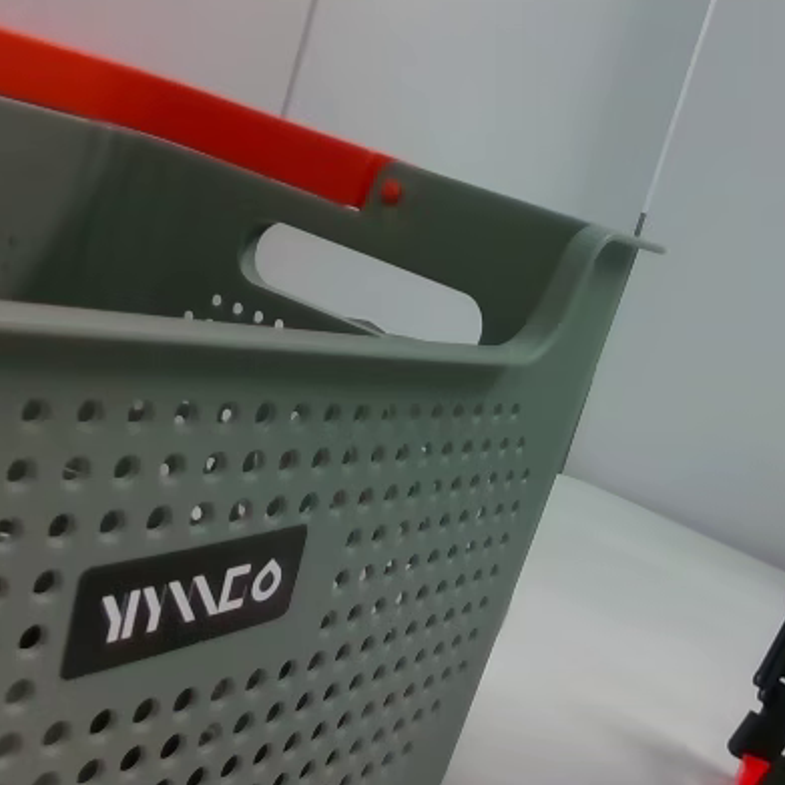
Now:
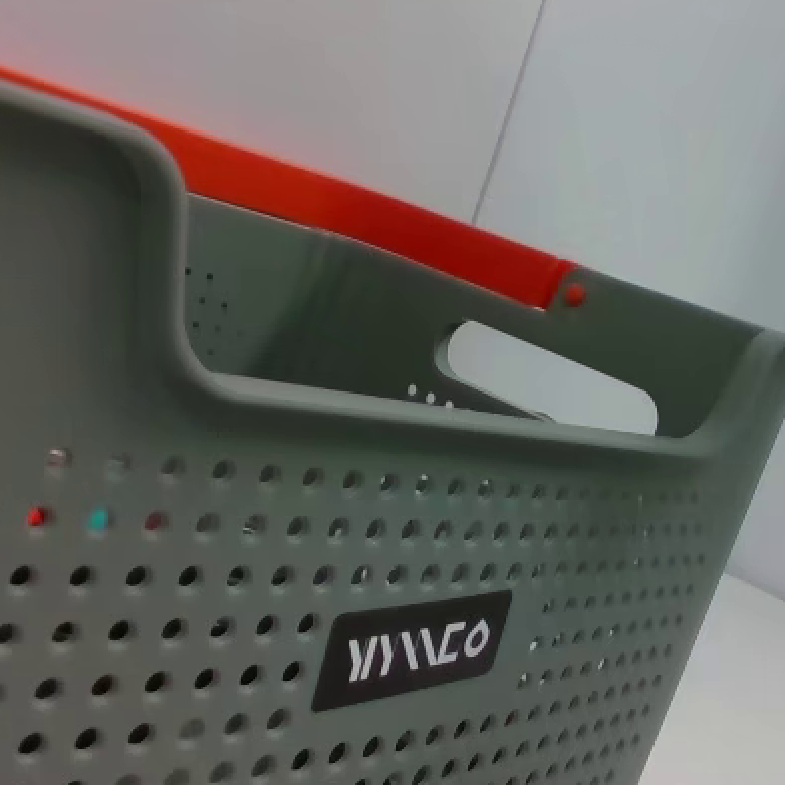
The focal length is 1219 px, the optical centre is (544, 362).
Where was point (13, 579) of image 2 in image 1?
out of view
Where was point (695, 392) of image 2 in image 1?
[520, 295]
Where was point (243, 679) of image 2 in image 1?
out of view
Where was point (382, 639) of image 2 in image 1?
[145, 592]
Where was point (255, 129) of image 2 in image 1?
[15, 6]
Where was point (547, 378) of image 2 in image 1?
[375, 283]
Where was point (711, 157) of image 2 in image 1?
[542, 45]
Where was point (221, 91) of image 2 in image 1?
out of view
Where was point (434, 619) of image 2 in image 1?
[211, 564]
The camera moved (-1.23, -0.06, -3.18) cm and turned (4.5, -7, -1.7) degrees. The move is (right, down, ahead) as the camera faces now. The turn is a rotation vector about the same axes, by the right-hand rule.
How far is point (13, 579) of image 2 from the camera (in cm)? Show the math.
Same point in image 1: out of view, so can't triangulate
Depth ≈ 19.6 cm
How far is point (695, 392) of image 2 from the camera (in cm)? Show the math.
Same point in image 1: (520, 295)
Lens distortion: small
Without the rotation = (520, 295) rotated by (-4.5, 7, 1.7) degrees = (670, 392)
Disparity in x = 670 − 695 = -25 px
Pixels from centre = 670 − 544 = 126 px
Depth = (focal length × move right − pixels from centre × move ahead) ÷ disparity = (1219 × (-1.23) − 126 × (-3.18)) ÷ (-25) = (-1499.37 − (-400.68)) ÷ (-25) = -1098.69 ÷ (-25) = 43.9 cm
